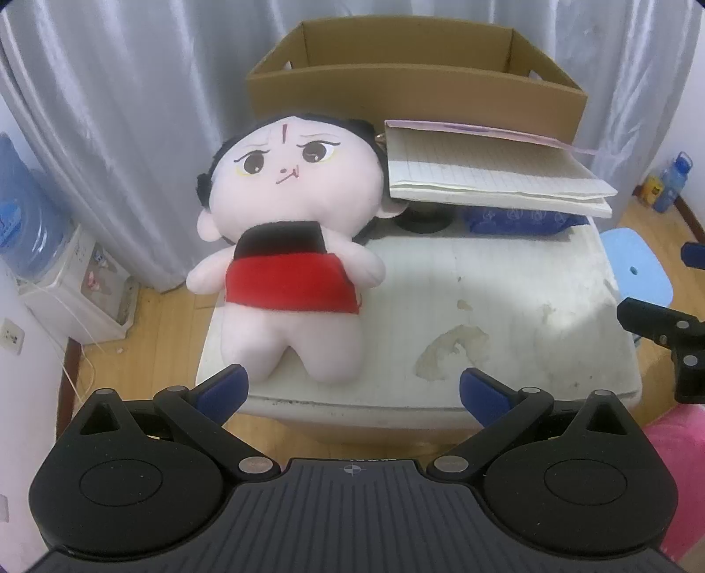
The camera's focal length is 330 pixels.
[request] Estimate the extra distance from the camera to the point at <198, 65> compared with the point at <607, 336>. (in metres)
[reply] With the point at <607, 336> set to zero depth, the point at <198, 65> sits at 0.142 m.
